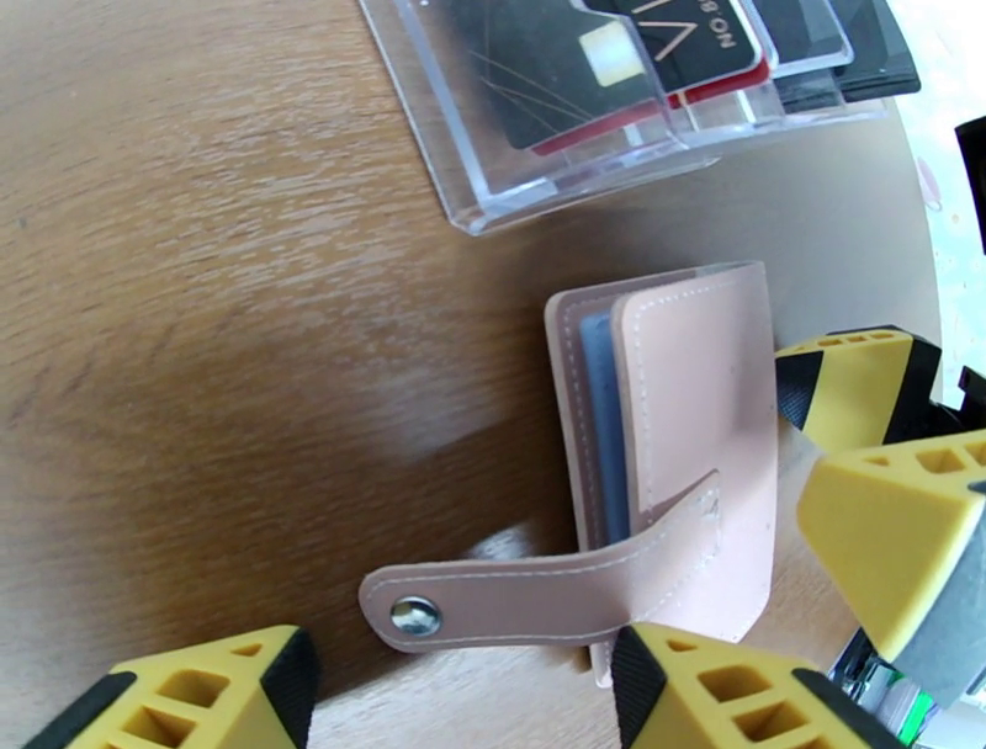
With depth held fixed, what translation aligns the gripper with the small pink folding wallet located at (x=662, y=360)? Report lengths in mm. Roughly is fine.
Answer:
Move the gripper 34 millimetres right and 46 millimetres up.
From the wrist camera, does the black card located at (x=700, y=42) show up left or right of the gripper?
Answer:
Looks like right.
remaining TCP advance to the black card located at (x=700, y=42)? Report lengths in mm. Roughly is fine.
Answer:
Roughly 24 millimetres ahead of the tips.
How far to go forward till I'm level with the small pink folding wallet located at (x=662, y=360)? Report lengths in mm. Roughly is fine.
Answer:
28 millimetres.
